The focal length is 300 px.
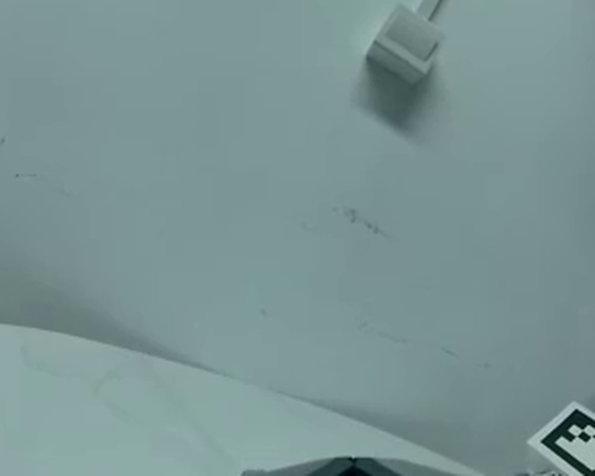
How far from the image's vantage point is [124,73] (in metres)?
0.400

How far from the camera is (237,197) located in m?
0.427

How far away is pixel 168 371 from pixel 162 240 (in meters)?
0.184

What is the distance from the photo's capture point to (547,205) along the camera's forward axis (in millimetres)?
462

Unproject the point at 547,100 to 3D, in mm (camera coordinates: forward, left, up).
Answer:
(443, -438, 278)

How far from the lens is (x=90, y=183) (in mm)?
409

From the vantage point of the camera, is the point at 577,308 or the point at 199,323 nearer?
the point at 199,323

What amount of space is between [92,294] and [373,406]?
0.492m

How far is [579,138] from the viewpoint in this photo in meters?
0.455

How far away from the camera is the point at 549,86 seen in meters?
0.441

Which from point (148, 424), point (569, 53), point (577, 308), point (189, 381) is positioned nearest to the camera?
point (148, 424)

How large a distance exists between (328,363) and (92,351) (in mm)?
349

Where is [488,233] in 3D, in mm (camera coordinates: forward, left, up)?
(459, -320, 18)

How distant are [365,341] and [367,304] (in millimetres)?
62

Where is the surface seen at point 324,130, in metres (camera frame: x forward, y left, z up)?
(0.428, -0.035, 0.151)

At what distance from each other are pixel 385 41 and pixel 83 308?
0.568 meters

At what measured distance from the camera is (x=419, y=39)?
1.259 ft

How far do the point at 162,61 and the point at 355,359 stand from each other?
20.71 inches

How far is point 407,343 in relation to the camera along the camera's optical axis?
1.525 ft

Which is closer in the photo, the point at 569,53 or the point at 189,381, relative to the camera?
the point at 189,381

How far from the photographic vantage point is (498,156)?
1.468 ft

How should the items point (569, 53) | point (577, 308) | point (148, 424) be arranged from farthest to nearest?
point (577, 308), point (569, 53), point (148, 424)
